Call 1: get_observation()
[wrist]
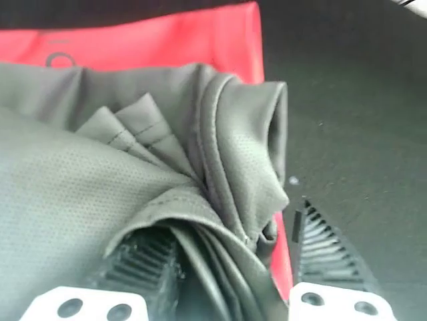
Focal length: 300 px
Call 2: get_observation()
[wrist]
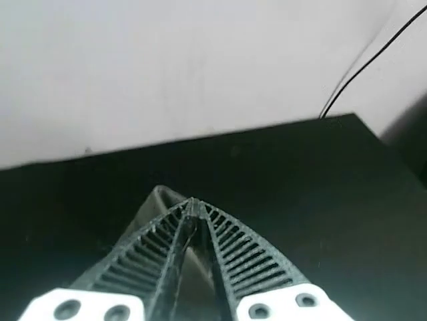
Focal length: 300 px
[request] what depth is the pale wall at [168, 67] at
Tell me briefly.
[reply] Approximately 11.6 inches.
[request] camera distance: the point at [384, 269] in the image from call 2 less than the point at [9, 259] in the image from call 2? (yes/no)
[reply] No.
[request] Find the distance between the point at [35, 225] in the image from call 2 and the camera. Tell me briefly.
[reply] Looks like 10.4 inches.
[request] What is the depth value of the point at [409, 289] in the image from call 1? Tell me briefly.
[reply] 12.1 inches.
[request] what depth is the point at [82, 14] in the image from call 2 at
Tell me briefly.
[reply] It's 9.4 inches away.
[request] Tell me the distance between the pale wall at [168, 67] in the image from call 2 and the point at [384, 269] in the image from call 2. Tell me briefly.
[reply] 11.2 inches
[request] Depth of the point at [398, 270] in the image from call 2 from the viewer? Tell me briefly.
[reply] Close to 11.3 inches.
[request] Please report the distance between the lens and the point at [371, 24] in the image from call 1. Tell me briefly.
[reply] It's roughly 12.6 inches from the lens.
